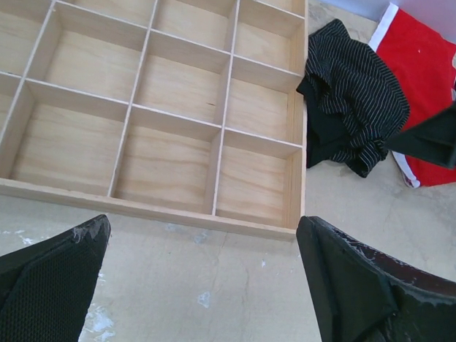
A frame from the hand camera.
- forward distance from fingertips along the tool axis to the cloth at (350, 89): 30.8 cm
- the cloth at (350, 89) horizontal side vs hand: right
